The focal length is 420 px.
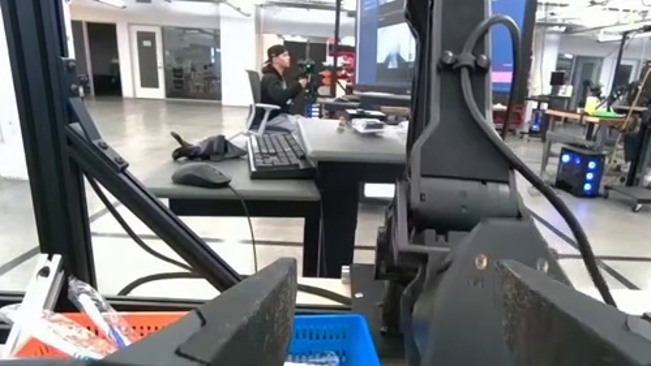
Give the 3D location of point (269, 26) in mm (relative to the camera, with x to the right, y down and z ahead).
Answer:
(-599, -1702, 4769)

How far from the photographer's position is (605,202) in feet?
13.012

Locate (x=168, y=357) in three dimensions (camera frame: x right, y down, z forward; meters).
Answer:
(-0.022, 0.024, 0.059)

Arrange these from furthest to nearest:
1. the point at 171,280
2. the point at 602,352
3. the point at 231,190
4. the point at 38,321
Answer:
the point at 231,190 > the point at 171,280 > the point at 38,321 > the point at 602,352

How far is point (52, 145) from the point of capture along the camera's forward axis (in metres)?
0.410

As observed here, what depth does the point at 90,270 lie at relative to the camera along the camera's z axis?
45.7 cm

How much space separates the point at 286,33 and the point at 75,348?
475.2 centimetres

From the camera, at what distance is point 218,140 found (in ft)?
3.485

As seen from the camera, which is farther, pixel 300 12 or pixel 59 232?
pixel 300 12

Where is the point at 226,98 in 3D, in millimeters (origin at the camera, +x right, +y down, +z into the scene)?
(-1133, -975, 5061)

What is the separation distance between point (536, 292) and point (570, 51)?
5.566 meters

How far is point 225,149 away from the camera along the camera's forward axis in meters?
1.063

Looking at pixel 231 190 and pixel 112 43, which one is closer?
pixel 231 190

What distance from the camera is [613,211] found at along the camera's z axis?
12.154 ft

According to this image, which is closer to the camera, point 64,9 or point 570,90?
point 64,9

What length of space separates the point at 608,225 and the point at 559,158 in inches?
53.44

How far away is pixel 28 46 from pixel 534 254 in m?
0.434

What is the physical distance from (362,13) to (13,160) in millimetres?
3625

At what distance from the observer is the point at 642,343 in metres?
0.060

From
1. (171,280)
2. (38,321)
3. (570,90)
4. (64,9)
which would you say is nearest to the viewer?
(38,321)

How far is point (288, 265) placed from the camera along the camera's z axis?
0.329 ft

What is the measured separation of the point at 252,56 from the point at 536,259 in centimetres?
496.7

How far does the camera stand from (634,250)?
286.3 cm
